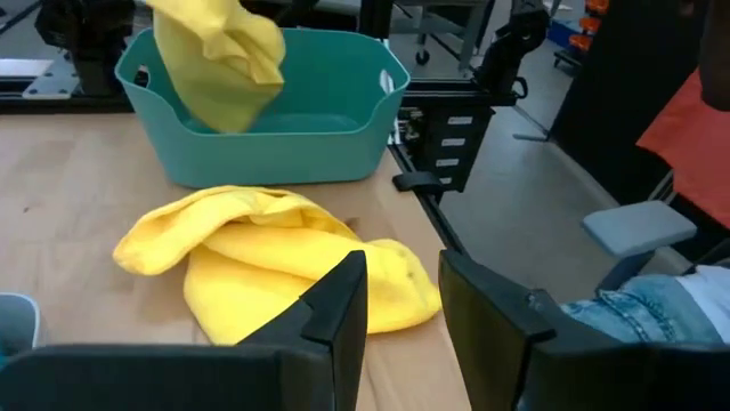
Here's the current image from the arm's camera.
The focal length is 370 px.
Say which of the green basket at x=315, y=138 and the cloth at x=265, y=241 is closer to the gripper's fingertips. the cloth
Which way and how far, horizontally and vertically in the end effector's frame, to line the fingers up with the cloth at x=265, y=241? left 3.6 inches, down 2.7 inches
